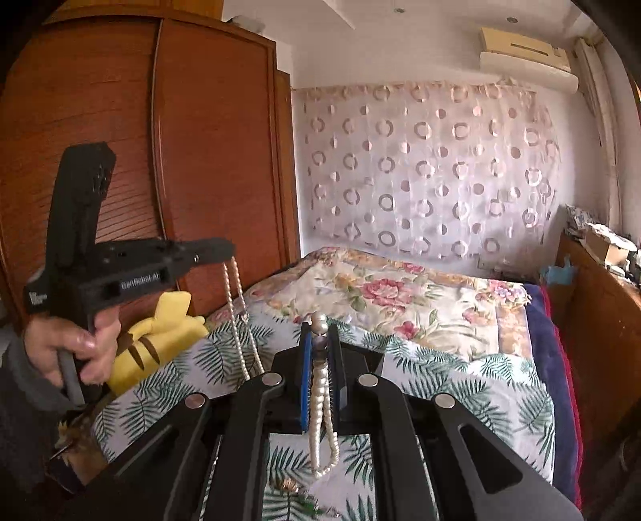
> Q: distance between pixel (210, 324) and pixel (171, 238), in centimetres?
38.0 centimetres
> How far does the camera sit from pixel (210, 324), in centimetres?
91.7 centimetres
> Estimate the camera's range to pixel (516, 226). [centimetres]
148.9 centimetres
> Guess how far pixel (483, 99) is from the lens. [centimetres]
124.5 centimetres
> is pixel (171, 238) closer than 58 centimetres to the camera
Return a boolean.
false
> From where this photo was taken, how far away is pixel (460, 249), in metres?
1.843 metres
